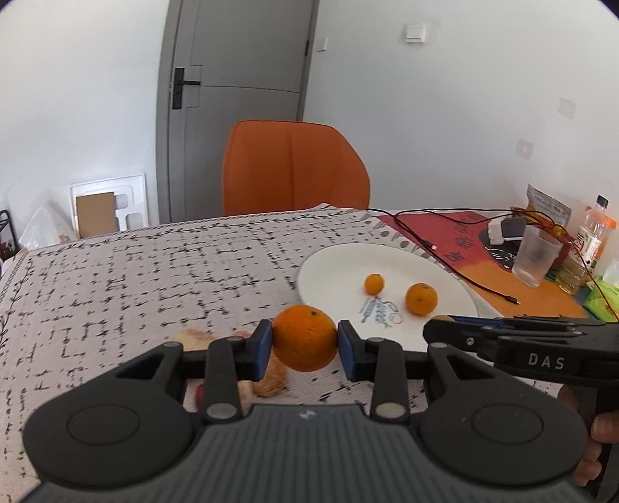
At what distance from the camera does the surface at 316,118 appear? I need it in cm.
155.2
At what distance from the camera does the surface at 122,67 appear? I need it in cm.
101.6
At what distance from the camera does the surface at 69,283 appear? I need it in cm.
27.4
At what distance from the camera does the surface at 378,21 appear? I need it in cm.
96.5
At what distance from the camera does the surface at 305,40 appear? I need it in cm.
139.9
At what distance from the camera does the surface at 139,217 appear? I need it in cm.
144.8
